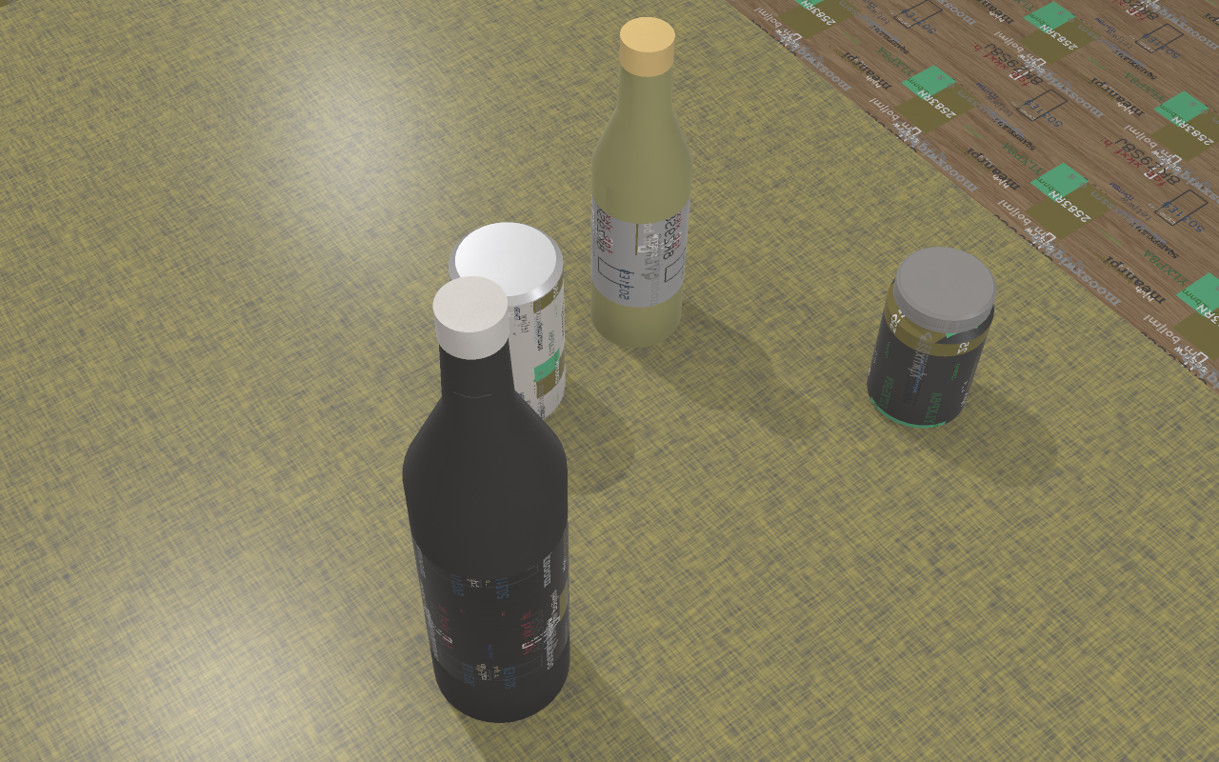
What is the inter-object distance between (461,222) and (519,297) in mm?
220

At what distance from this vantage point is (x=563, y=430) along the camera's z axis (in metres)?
0.940

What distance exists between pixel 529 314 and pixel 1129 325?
0.416m

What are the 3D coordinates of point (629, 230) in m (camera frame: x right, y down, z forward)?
(0.012, -0.089, 0.898)

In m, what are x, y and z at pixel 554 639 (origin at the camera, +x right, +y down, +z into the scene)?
(-0.028, 0.133, 0.777)

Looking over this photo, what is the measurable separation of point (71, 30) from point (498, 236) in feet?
1.640

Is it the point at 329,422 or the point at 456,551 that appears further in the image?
the point at 329,422

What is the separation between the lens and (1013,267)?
3.383ft

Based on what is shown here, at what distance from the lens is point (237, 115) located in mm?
1115

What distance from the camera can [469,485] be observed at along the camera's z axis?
658 millimetres

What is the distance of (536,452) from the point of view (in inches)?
26.31

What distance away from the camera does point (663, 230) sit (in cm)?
90.1

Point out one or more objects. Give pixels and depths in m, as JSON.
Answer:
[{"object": "bottle", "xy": [640, 196], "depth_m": 0.874}]

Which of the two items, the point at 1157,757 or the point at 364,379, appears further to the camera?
the point at 364,379

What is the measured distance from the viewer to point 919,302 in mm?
867

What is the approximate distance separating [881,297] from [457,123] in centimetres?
33.9

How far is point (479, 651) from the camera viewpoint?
75.5cm

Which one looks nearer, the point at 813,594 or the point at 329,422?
the point at 813,594
